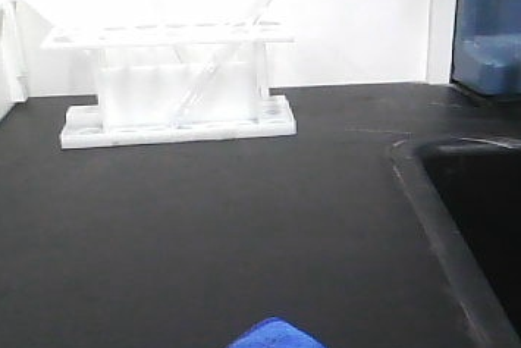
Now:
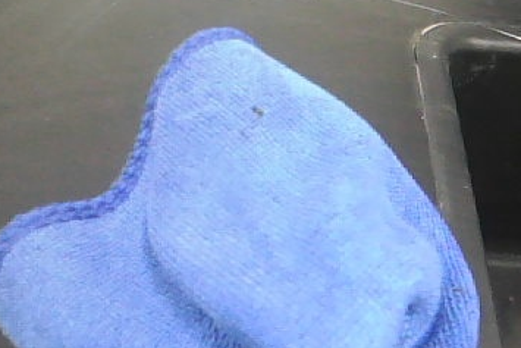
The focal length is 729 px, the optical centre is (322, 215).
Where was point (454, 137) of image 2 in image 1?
[437, 203]
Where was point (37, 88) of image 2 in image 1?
[53, 211]
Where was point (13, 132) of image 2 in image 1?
[32, 240]
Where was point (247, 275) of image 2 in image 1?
out of view
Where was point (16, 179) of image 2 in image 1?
[34, 269]
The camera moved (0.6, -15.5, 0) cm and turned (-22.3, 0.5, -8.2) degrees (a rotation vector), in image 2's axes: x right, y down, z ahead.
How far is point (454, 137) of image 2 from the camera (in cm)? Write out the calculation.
Same point in image 1: (437, 203)
Lens distortion: small
With the camera's turn undone = (437, 203) rotated by (22.3, -0.5, 8.2) degrees = (462, -78)
Shift in y = -78 - 137 = -215 px
Pixels from centre = -78 - 215 = -293 px
Depth = (focal length * move down - pixels from centre * move ahead) / shift = (729 * (-15.5) - (-293) * 0) / (-215) = (-11299.5 - 0) / (-215) = -11299.5 / (-215) = 52.6 cm
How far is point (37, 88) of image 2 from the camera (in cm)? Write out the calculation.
Same point in image 1: (53, 211)
Lens distortion: small
With the camera's turn undone = (53, 211) rotated by (22.3, -0.5, 8.2) degrees = (45, -133)
Shift in y = -133 - 88 = -221 px
Pixels from centre = -133 - 215 = -348 px
Depth = (focal length * move down - pixels from centre * move ahead) / shift = (729 * (-15.5) - (-348) * 0) / (-221) = (-11299.5 - 0) / (-221) = -11299.5 / (-221) = 51.1 cm
